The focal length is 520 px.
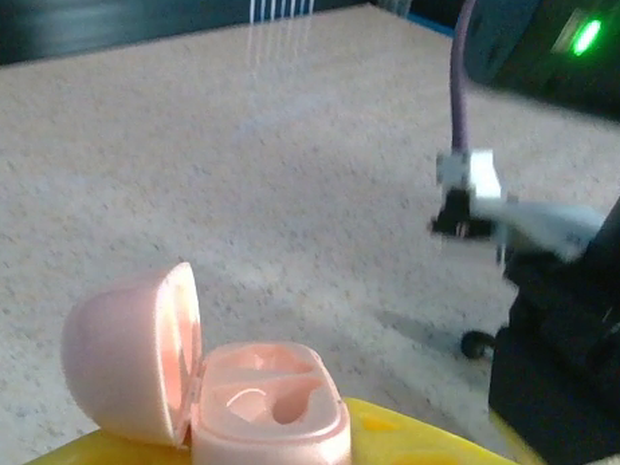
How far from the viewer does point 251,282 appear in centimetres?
32.3

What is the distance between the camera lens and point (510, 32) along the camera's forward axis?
0.482ft

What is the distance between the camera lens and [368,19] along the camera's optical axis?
775 millimetres

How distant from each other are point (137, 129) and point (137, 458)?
417mm

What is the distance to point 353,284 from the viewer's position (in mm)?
335

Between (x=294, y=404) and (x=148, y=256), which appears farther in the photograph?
(x=148, y=256)

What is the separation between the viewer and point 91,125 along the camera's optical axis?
1.442 ft

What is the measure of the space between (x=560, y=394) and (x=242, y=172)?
0.283 metres

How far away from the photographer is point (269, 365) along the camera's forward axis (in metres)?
0.084

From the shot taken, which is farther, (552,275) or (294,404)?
(552,275)

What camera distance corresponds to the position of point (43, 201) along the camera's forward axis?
351 millimetres

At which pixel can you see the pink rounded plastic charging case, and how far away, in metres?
(267, 432), 0.059 metres

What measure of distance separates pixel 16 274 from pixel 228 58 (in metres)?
0.383

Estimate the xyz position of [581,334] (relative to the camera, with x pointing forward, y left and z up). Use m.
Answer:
(0.178, -0.089, -0.034)

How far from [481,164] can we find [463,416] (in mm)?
129

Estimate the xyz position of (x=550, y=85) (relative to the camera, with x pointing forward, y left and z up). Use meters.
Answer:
(0.148, -0.065, 0.040)

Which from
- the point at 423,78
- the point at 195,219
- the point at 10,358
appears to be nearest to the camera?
the point at 10,358

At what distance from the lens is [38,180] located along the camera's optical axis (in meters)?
0.368
